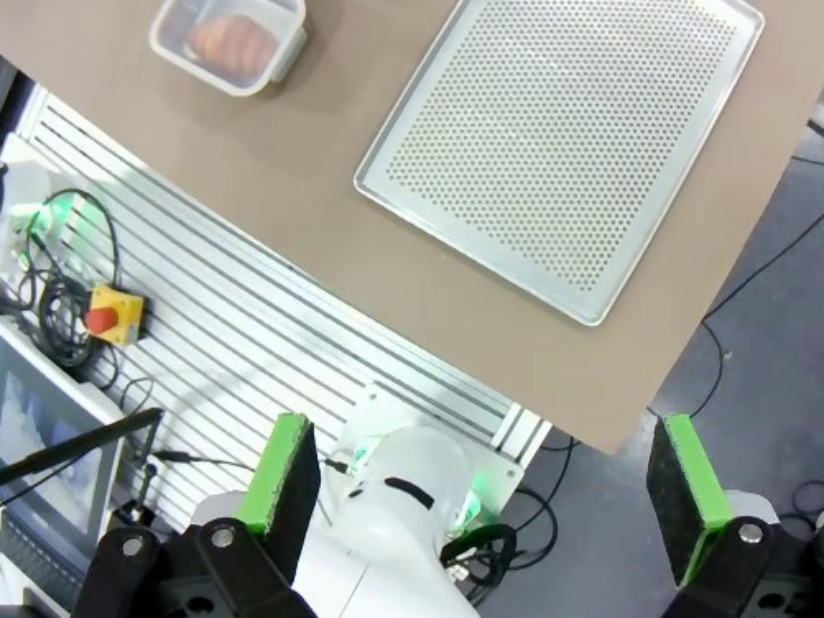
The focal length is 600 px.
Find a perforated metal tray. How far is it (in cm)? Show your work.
Position in the image: (545, 132)
Opposite edges: (441, 31), (684, 176)
Apparent size = sqrt((684 - 441)^2 + (176 - 31)^2) = 283 px
Physical size ≈ 30.8 cm
Distance = focal length * physical size / apparent size = 600 * 30.8 / 283 = 65.3 cm
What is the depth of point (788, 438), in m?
1.45
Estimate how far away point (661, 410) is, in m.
1.48
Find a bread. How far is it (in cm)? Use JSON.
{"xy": [236, 46], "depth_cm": 61.3}
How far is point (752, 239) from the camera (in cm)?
145.2
